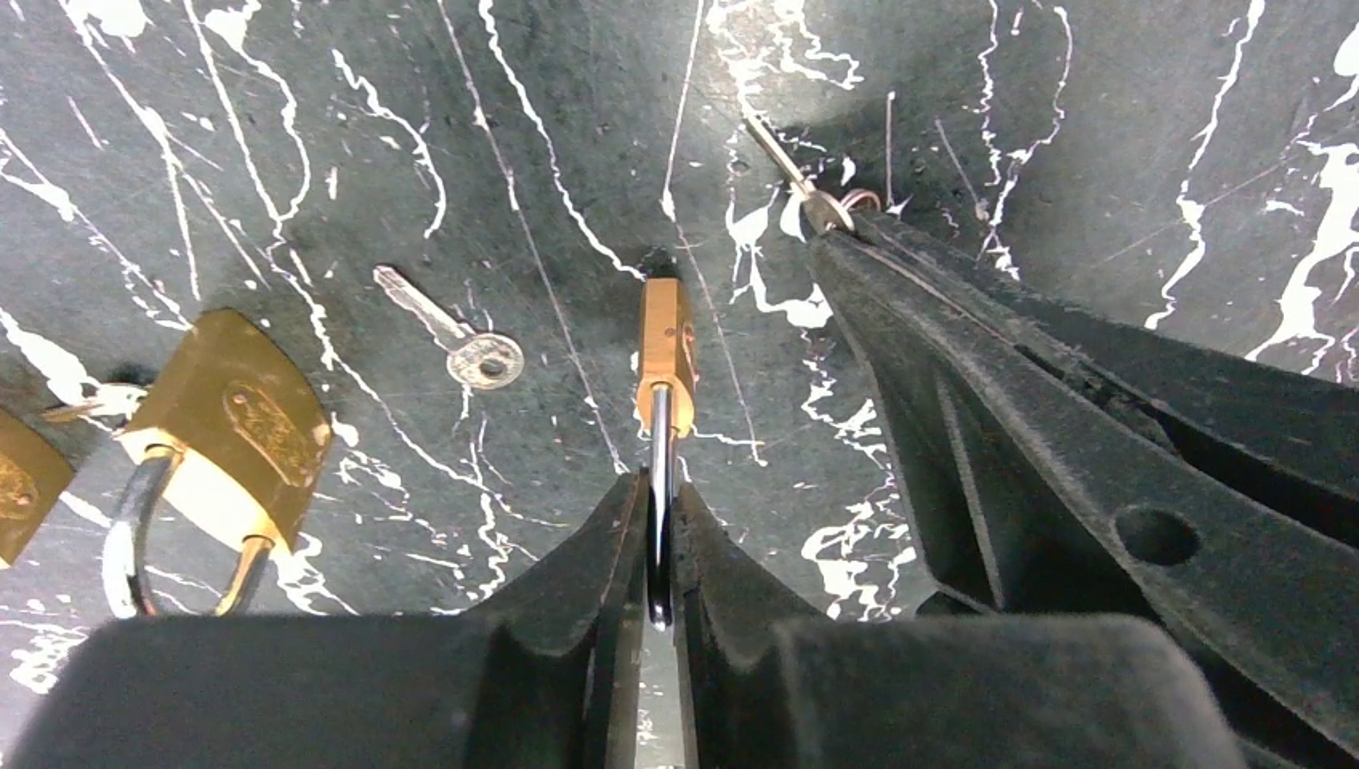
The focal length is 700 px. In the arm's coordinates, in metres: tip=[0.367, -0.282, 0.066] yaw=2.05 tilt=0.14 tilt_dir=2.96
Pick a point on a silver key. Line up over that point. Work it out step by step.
Silver key: pixel (483, 361)
Where the gripper would land: (643, 345)
Error right in the image ~ -0.042 m
Error up in the image ~ -0.002 m
Image right, in the arm's axes = (cos(yaw), sin(yaw)) = (cos(2.05), sin(2.05)) = (-0.461, 0.887)
Image up, in the arm's axes = (-sin(yaw), cos(yaw)) = (-0.887, -0.461)
Move = error right * image right + error up * image up = -0.042 * (-0.461, 0.887) + (-0.002) * (-0.887, -0.461) = (0.021, -0.036) m
Goal = tip + move = (0.367, -0.282) + (0.021, -0.036) = (0.388, -0.318) m
Length of the move = sqrt(0.021**2 + (-0.036)**2) = 0.042 m
Lined up already (within 0.02 m)? 0.042 >= 0.02, so no
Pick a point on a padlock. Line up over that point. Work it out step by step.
Padlock: pixel (223, 439)
Where the gripper would land: (643, 345)
Error right in the image ~ -0.092 m
Error up in the image ~ 0.007 m, after correcting for the viewing angle (in raw pixels, the point is below the landing spot)
Image right, in the arm's axes = (cos(yaw), sin(yaw)) = (cos(2.05), sin(2.05)) = (-0.461, 0.887)
Image up, in the arm's axes = (-sin(yaw), cos(yaw)) = (-0.887, -0.461)
Move = error right * image right + error up * image up = -0.092 * (-0.461, 0.887) + 0.007 * (-0.887, -0.461) = (0.036, -0.085) m
Goal = tip + move = (0.367, -0.282) + (0.036, -0.085) = (0.403, -0.367) m
Length of the move = sqrt(0.036**2 + (-0.085)**2) = 0.092 m
Lined up already (within 0.02 m)? 0.092 >= 0.02, so no
